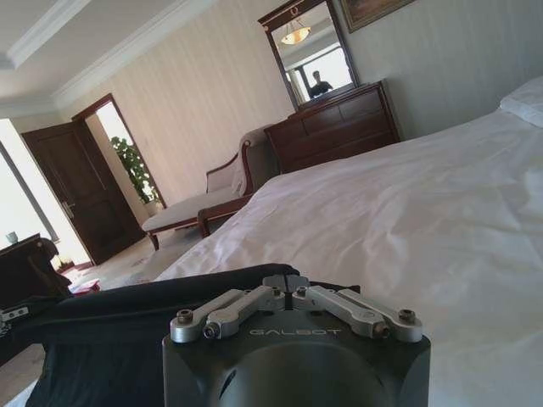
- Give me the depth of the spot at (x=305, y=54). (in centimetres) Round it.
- About 331 centimetres
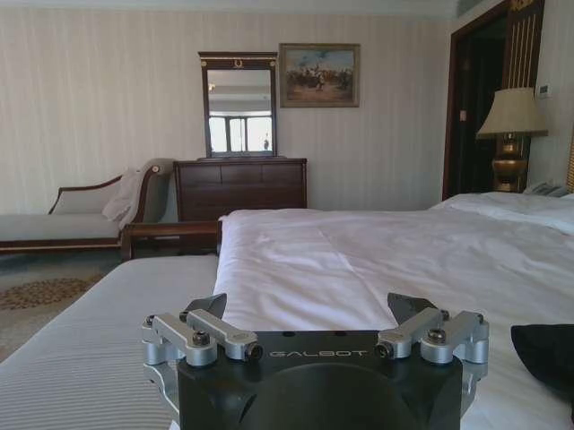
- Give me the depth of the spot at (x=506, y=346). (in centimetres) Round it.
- About 48 centimetres
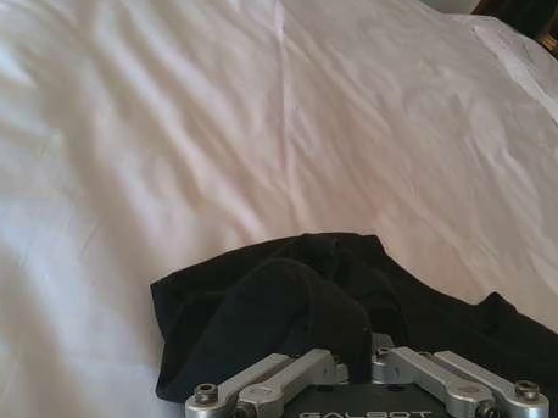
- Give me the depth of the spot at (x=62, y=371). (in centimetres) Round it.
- About 24 centimetres
